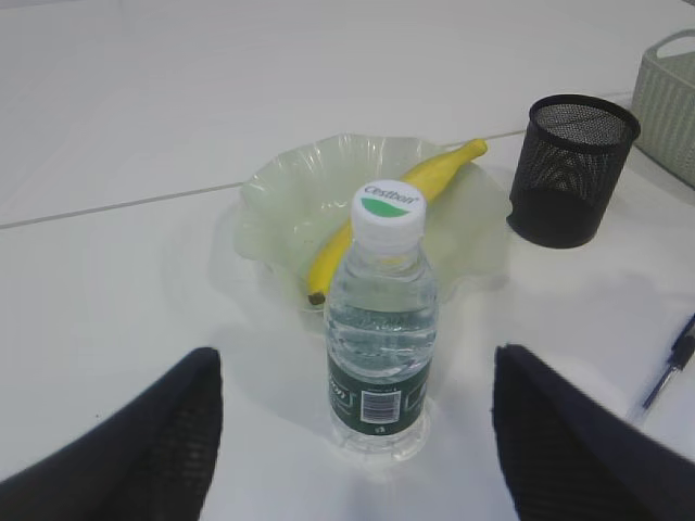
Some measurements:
The longest side of the pen holder near (x=571, y=169) is approximately 13.0 cm.
Looking through the camera, the pen holder near (x=571, y=169) is about 41.4 cm away.
